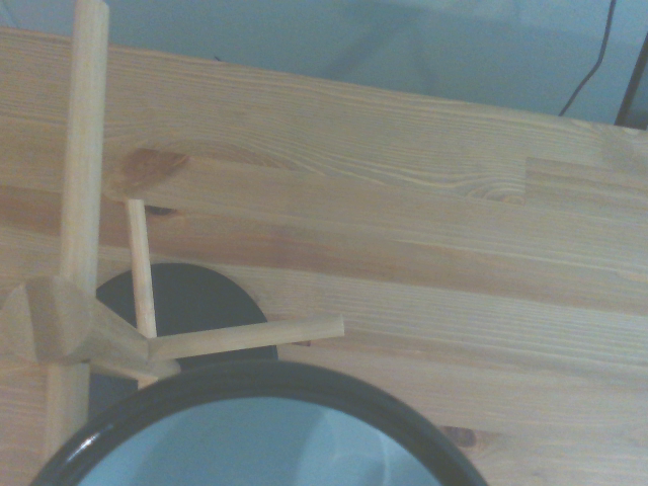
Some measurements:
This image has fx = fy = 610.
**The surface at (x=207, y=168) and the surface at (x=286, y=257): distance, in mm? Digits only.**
97

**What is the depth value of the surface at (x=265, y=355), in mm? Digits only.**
452

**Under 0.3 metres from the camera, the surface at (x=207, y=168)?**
no

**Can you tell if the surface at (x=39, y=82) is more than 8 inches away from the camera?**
yes

